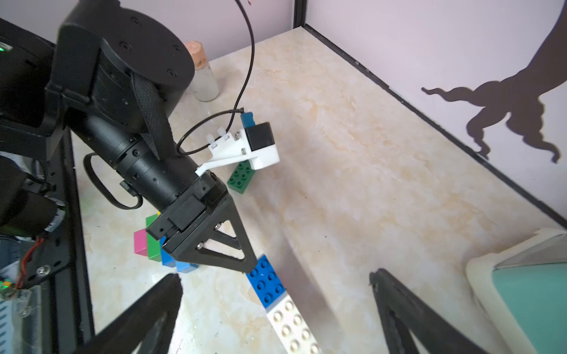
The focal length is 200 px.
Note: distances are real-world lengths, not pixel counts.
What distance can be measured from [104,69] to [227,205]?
0.414ft

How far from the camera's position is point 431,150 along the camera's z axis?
17.48 inches

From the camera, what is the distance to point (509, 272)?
259 mm

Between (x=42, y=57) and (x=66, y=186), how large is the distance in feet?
1.163

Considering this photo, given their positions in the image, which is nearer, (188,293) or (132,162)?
(132,162)

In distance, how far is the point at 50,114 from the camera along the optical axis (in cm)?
14.1

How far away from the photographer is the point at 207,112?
1.617ft

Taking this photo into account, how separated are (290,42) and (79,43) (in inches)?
25.47

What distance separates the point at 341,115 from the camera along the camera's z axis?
493 millimetres

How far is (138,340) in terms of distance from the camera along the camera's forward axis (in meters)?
0.069

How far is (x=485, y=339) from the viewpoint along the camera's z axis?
0.279 metres

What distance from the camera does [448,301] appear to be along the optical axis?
0.992ft

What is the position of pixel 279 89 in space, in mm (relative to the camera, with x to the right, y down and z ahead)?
(8, -206, 537)

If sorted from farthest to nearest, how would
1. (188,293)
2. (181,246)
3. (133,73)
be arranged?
(188,293)
(181,246)
(133,73)

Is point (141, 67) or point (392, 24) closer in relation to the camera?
point (141, 67)

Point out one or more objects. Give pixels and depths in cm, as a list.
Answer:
- green brick (242,176): 37.9 cm

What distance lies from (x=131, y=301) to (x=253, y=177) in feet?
0.868

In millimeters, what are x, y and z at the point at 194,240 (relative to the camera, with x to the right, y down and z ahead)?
(-72, 56, 175)
